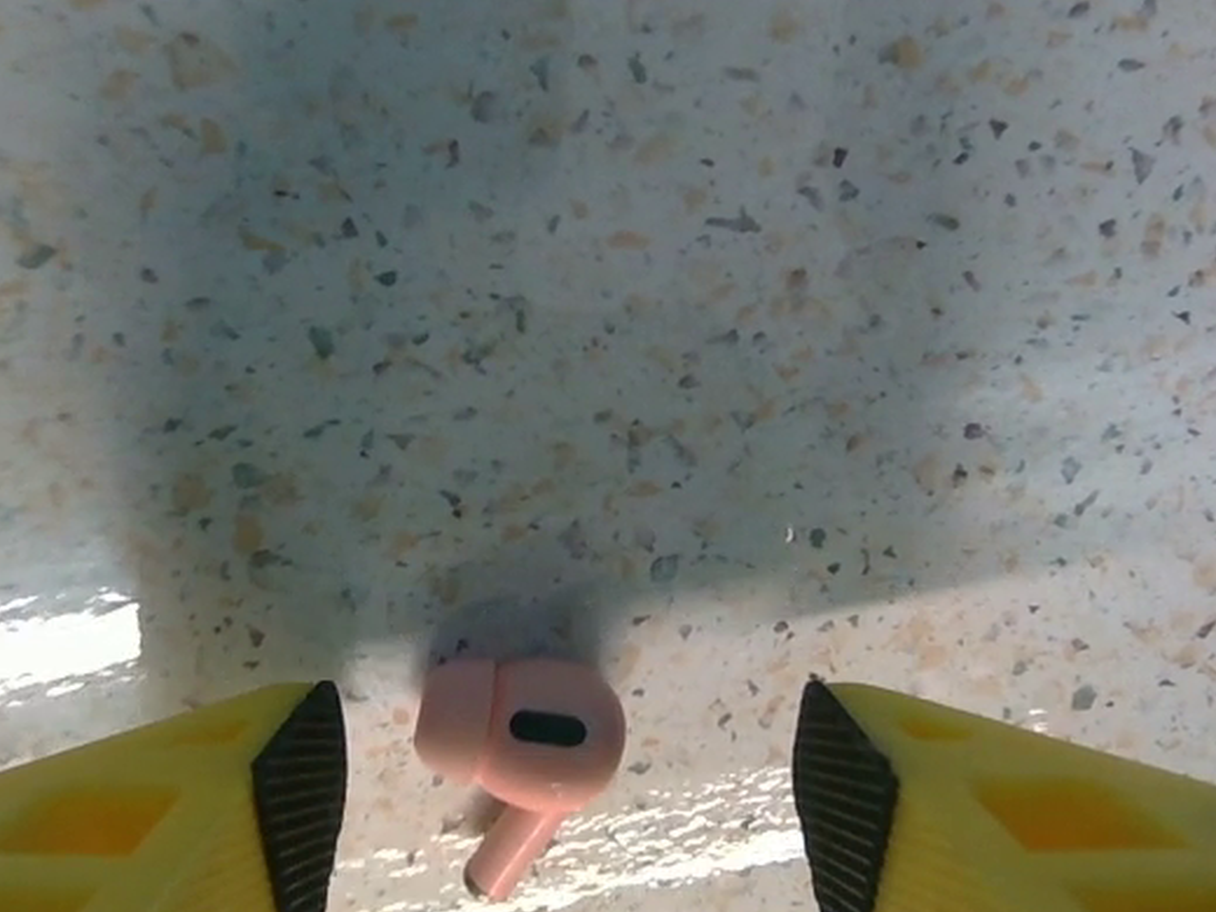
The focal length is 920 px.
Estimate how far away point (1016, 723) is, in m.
0.117
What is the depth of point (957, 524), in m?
0.106
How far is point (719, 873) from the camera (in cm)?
11.7
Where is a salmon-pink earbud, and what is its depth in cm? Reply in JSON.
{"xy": [529, 730], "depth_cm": 9.2}
